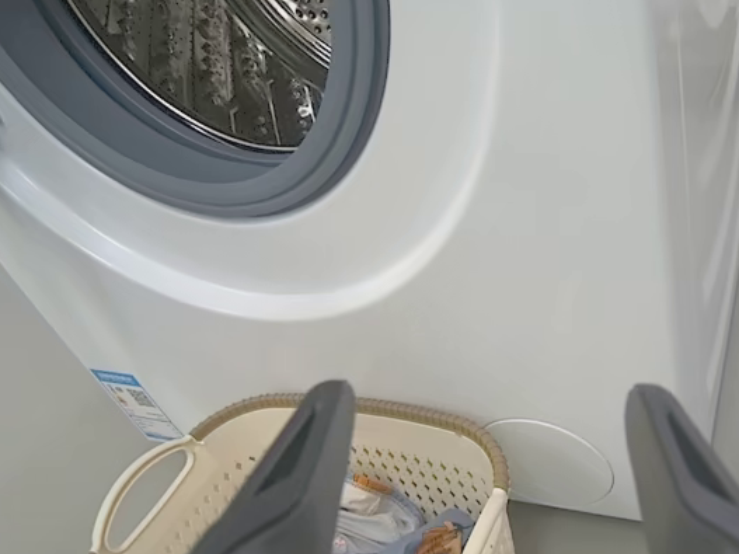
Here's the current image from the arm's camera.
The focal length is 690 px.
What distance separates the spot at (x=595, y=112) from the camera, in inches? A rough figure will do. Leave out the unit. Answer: 13
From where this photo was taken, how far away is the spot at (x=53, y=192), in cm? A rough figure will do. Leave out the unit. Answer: 60
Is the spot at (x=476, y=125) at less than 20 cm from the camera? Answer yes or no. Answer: No.
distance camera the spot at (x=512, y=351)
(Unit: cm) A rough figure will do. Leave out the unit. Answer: 44
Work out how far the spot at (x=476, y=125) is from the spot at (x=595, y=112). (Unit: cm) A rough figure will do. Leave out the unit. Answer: 7
